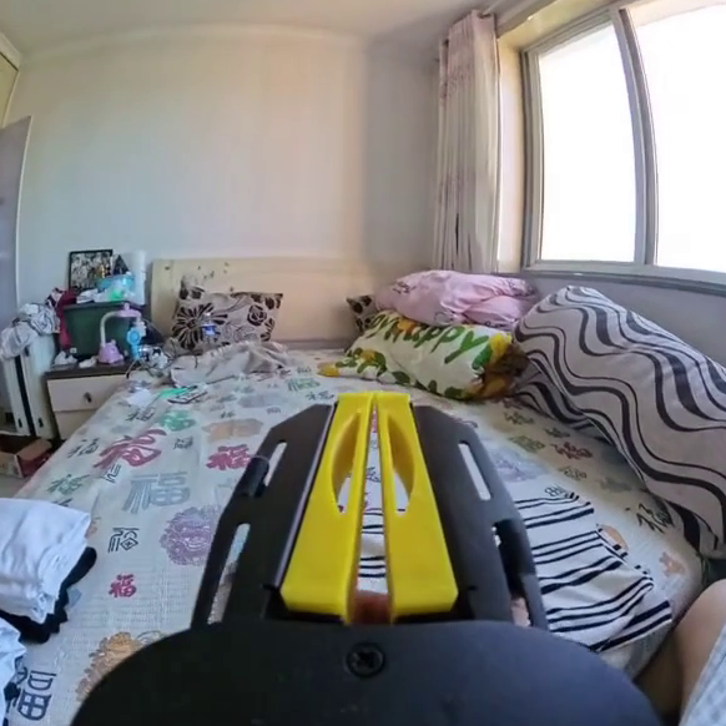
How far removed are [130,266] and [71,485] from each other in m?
2.061

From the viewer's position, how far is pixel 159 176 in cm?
226.5

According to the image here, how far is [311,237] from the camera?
2.644 m

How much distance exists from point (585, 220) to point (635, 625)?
2053 mm

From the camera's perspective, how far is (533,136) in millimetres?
1909

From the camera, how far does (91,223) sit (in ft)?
7.188

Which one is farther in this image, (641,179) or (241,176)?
(241,176)

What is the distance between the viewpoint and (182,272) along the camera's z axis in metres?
2.383

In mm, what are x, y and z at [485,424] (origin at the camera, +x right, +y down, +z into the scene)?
(484, 240, 1316)

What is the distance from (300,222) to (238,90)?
1272 mm

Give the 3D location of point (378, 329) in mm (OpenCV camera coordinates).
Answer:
(97, -206, 2178)

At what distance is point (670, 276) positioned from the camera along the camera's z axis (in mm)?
1223

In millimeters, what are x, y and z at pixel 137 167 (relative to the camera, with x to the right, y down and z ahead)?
(-1769, -1549, 2202)

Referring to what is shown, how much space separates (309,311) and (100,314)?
60.19 inches

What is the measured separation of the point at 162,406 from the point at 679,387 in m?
1.913

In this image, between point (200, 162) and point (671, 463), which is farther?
point (200, 162)

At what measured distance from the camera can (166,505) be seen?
0.754 metres

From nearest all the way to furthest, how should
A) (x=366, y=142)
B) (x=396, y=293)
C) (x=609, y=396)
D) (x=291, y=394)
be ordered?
1. (x=609, y=396)
2. (x=291, y=394)
3. (x=396, y=293)
4. (x=366, y=142)

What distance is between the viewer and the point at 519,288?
6.084ft

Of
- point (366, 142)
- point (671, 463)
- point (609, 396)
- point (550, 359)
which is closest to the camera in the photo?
point (671, 463)

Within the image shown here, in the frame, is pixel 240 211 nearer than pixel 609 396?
No

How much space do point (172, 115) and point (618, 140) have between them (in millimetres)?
3087

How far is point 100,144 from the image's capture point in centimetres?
205.8
